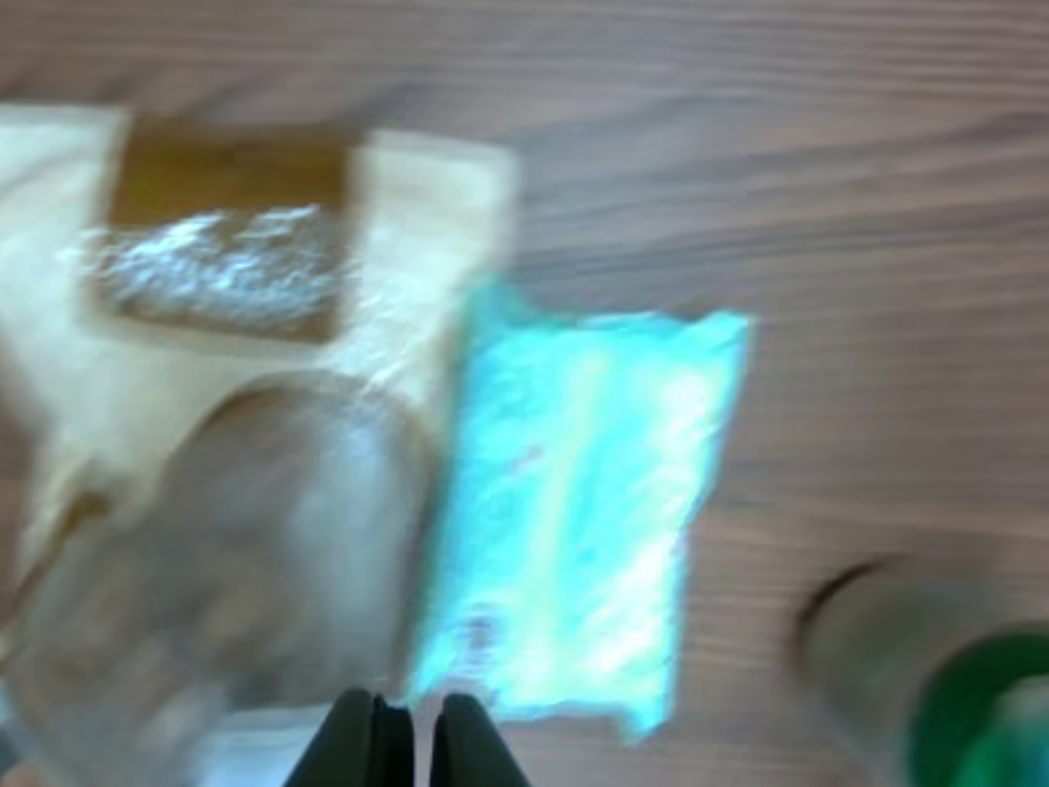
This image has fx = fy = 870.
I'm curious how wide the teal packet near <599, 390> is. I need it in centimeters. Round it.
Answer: That'd be about 7 centimeters.
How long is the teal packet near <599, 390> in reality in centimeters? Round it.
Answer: around 11 centimeters
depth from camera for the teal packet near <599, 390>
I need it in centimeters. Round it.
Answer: 24 centimeters or so.
